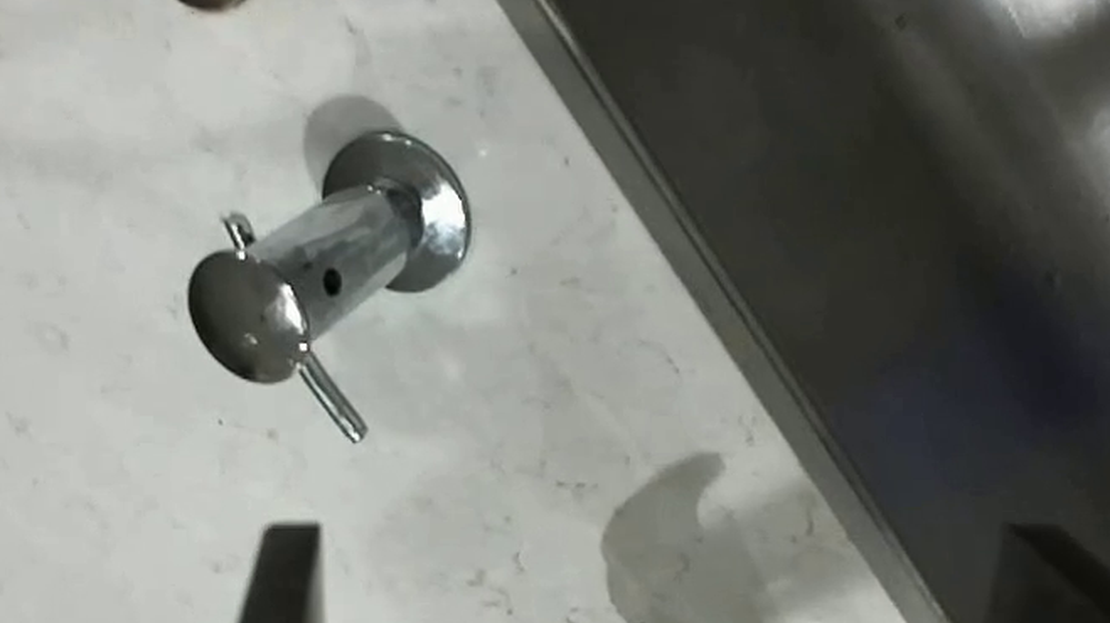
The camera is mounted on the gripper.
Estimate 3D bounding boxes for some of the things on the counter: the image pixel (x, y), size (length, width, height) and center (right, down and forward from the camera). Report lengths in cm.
1. chrome faucet: [393, 214]; [6.5, 3.4, 8.1]; [-5.5, -0.9, 34.1] cm

